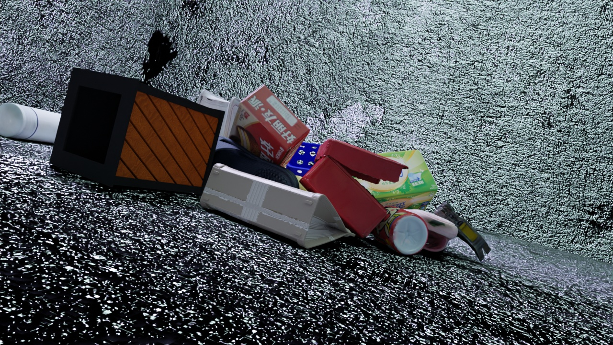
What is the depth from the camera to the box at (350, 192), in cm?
67.1
